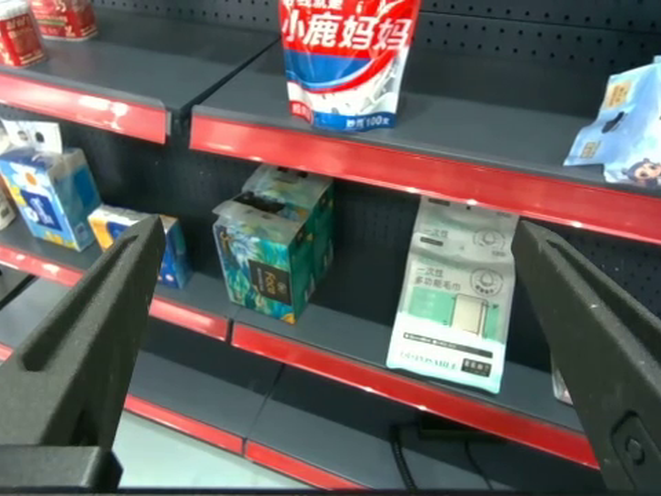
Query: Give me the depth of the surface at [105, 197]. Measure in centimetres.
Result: Roughly 101.7 cm.
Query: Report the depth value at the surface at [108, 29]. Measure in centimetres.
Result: Roughly 68.4 cm.
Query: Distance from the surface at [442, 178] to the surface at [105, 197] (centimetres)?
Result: Roughly 84.5 cm.
